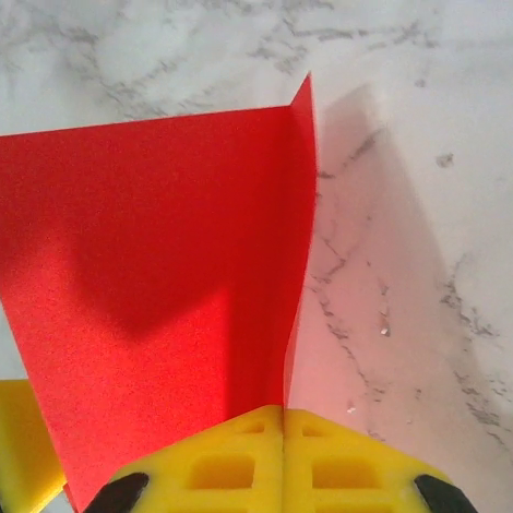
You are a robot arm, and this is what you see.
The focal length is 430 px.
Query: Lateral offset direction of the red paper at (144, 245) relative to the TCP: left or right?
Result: left
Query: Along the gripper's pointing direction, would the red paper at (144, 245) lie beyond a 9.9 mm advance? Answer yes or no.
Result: Yes
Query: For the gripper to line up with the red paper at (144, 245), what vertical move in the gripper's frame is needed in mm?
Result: 35 up
